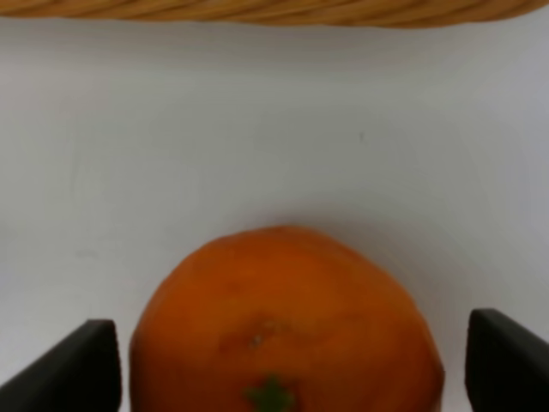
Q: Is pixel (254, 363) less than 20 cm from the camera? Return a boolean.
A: True
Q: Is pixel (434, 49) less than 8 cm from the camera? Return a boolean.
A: False
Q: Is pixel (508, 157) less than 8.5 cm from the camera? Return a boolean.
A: False
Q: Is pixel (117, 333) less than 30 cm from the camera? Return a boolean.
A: True
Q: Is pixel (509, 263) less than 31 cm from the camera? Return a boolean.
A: True
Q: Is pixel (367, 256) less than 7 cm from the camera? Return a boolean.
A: False
